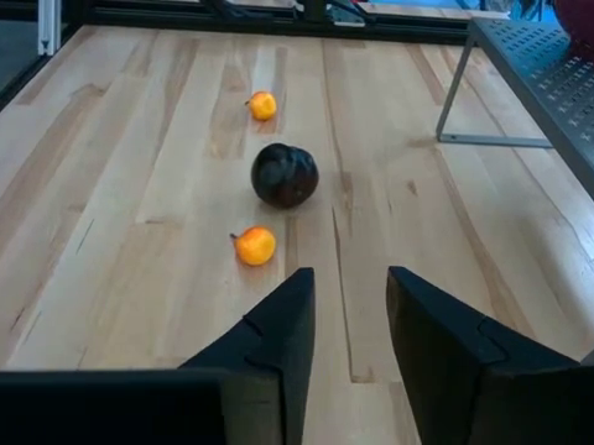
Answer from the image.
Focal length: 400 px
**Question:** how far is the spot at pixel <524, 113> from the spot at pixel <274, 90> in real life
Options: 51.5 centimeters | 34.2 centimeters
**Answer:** 34.2 centimeters

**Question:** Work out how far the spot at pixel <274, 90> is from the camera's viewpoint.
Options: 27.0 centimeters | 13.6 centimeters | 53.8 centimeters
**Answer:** 53.8 centimeters

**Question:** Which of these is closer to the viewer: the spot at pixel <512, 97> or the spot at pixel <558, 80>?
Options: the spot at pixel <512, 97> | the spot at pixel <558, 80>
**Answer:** the spot at pixel <558, 80>

